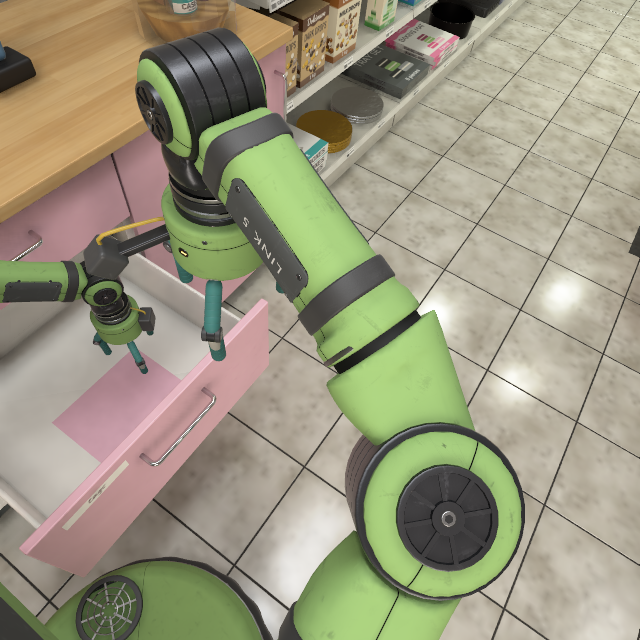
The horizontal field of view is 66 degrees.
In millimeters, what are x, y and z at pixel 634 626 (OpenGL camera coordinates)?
(856, -834, -1331)

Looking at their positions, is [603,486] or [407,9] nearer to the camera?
[603,486]

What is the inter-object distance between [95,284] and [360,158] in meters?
1.838

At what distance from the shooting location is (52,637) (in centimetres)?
44.9

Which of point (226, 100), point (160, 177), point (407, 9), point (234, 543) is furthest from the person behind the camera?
point (407, 9)

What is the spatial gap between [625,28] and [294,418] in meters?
3.686

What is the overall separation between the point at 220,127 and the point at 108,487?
0.729 metres

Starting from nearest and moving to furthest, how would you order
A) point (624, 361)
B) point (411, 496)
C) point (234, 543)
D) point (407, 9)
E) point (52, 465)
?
point (411, 496), point (52, 465), point (234, 543), point (624, 361), point (407, 9)

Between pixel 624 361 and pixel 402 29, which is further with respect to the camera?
pixel 402 29

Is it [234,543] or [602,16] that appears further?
[602,16]

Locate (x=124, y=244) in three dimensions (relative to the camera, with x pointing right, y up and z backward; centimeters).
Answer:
(-15.1, 5.8, -37.8)

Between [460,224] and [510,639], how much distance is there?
5.056 feet

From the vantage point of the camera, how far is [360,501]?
0.254 metres

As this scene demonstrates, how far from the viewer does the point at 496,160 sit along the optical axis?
2.441 m

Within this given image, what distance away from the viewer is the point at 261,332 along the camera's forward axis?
3.460 feet

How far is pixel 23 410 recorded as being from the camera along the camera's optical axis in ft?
3.519

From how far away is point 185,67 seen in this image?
10.69 inches

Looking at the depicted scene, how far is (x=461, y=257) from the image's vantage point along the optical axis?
2.050m

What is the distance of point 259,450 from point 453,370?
132.8 cm

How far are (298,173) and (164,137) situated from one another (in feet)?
0.296

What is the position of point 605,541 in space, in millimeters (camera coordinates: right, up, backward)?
(847, -657, -1450)

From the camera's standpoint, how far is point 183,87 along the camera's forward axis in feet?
0.886

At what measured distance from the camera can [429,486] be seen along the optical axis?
0.802 feet
